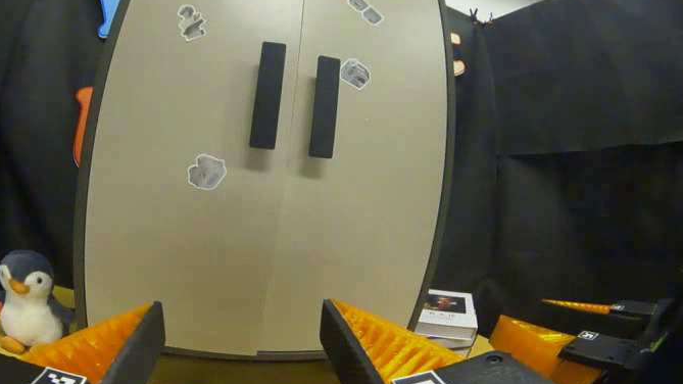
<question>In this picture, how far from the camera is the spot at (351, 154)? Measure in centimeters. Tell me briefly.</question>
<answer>Maybe 44.6 cm.</answer>
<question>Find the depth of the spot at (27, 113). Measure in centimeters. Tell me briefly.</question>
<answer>60.0 cm or so.</answer>
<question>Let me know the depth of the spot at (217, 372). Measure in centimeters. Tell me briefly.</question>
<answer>Estimated at 58.1 cm.</answer>
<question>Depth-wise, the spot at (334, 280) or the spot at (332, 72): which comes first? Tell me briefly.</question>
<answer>The spot at (332, 72) is nearer the lens.</answer>
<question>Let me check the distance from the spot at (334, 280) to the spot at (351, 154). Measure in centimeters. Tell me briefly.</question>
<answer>Around 20.7 cm.</answer>
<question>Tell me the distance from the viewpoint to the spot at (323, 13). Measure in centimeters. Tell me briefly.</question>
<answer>It's roughly 40.7 cm from the lens.</answer>
